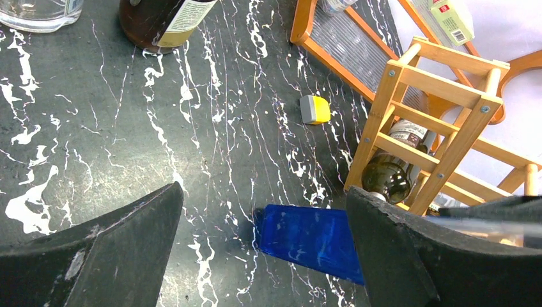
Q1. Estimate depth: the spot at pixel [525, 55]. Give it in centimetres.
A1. That's 61.3 cm.

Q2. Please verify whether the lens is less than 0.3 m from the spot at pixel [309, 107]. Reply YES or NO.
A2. NO

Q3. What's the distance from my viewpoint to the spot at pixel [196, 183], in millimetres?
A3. About 316 mm from the camera.

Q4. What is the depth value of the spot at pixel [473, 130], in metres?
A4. About 0.307 m from the camera.

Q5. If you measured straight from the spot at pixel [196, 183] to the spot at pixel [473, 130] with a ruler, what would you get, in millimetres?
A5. 319 mm

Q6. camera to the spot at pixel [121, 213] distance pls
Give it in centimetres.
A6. Roughly 9.9 cm from the viewpoint.

